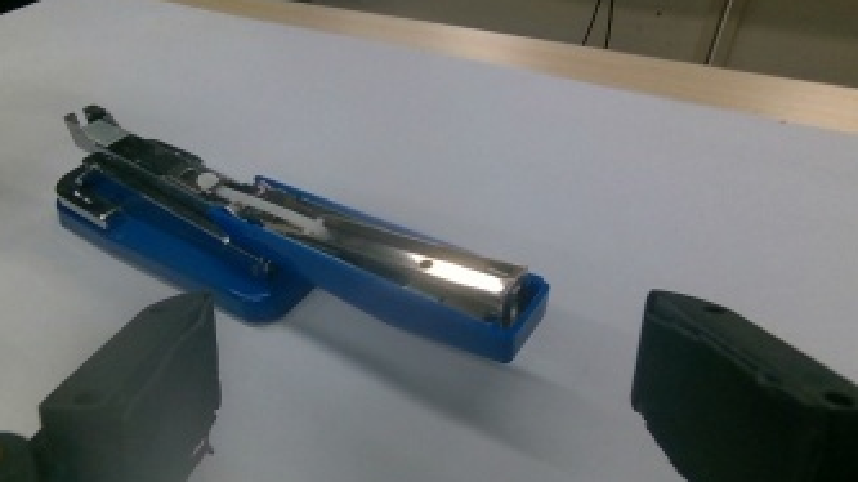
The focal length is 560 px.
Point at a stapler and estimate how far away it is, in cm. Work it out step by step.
Position in the image: (305, 243)
Edge pixels: (263, 322), (312, 194)
Size in pixels = √((312 - 263)² + (322 - 194)²) = 137 px
True size ≈ 4.6 cm
Depth = focal length · true size / size in pixels = 560 · 4.6 / 137 = 18.8 cm
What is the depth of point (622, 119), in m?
0.27
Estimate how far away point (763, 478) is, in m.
0.07
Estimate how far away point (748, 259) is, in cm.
19.7
